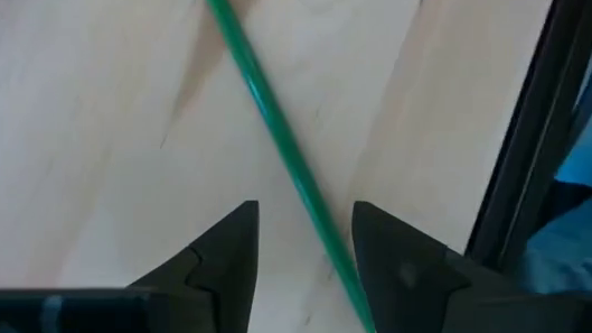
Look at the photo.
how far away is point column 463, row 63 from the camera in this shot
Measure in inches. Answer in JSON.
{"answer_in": 5.8}
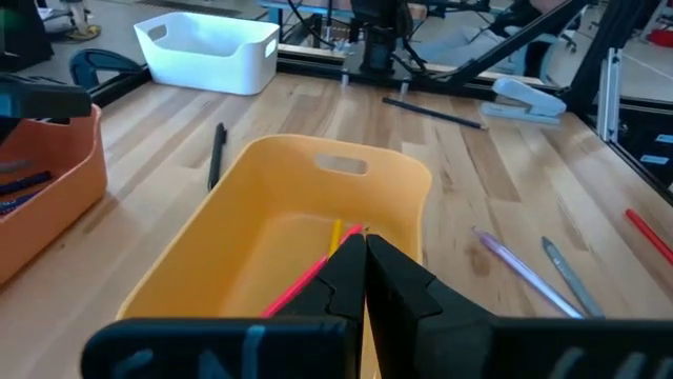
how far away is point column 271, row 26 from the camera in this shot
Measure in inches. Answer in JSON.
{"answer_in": 22.0}
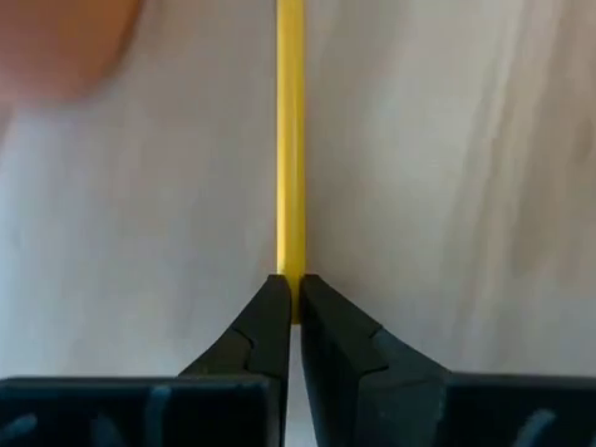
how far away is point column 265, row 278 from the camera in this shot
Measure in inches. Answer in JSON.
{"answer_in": 3.9}
